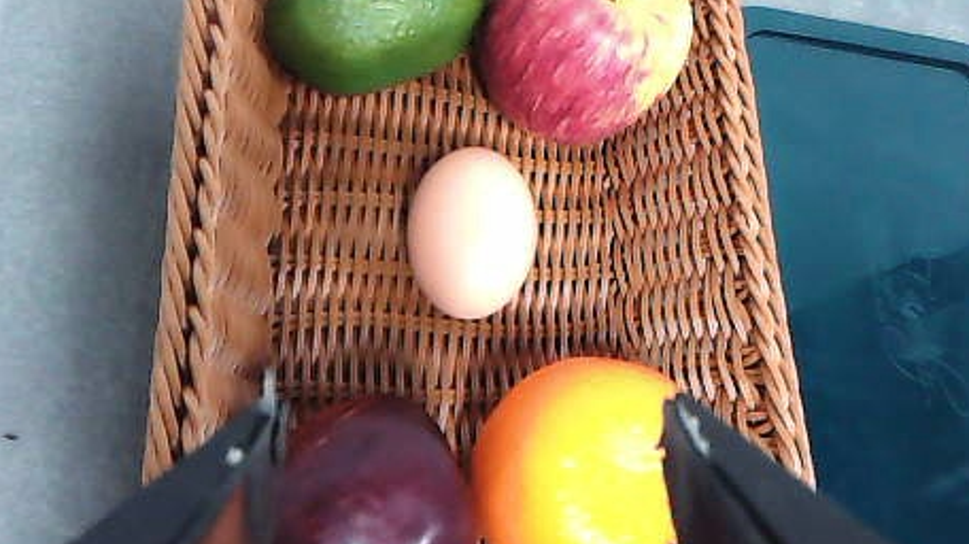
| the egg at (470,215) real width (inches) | 1.7 |
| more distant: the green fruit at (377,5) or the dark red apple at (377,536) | green fruit |
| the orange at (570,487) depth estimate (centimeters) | 27.3 |
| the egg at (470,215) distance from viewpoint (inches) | 12.3 |
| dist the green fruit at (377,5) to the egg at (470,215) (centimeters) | 7.4 |
